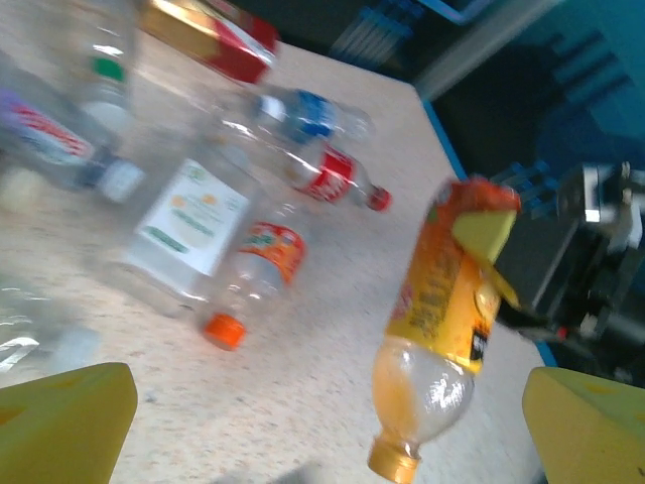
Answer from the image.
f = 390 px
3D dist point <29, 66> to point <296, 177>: 25.8 cm
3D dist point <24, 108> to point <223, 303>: 19.2 cm
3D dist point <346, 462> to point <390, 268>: 24.3 cm
